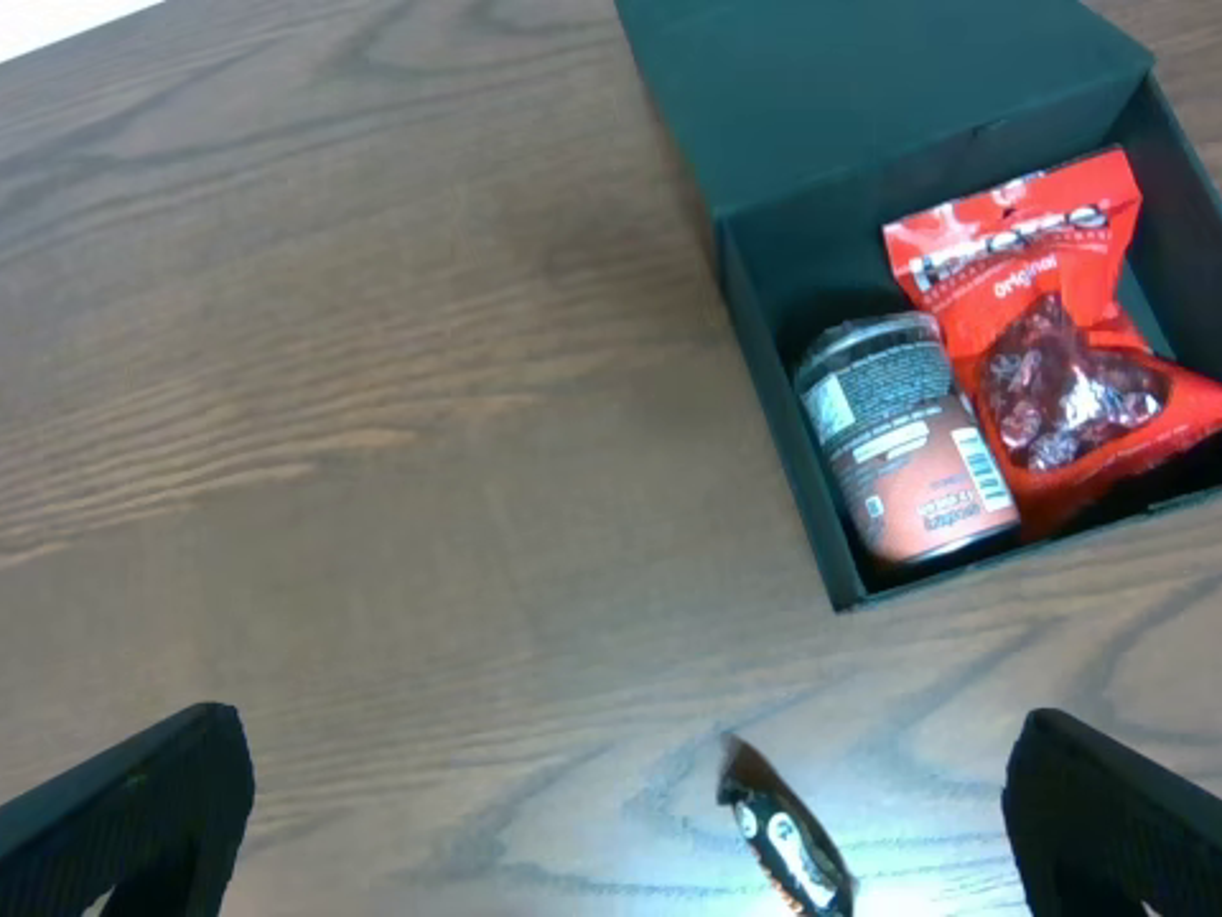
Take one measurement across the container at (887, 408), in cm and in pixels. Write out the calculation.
Physical span ≈ 10.8 cm
Opposite edges: (850, 321), (949, 552)
Span in pixels = √((949 − 850)² + (552 − 321)²) = 251 px
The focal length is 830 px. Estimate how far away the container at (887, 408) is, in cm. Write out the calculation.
Distance from the camera = focal length × physical span / span in pixels = 830 × 10.8 / 251 = 35.7 cm
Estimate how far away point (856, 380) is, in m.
0.359
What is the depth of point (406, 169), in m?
0.493
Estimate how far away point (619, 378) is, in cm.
44.4
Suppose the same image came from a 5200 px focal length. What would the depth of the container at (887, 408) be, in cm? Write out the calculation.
Distance from the camera = focal length × physical span / span in pixels = 5200 × 10.8 / 251 = 223.7 cm
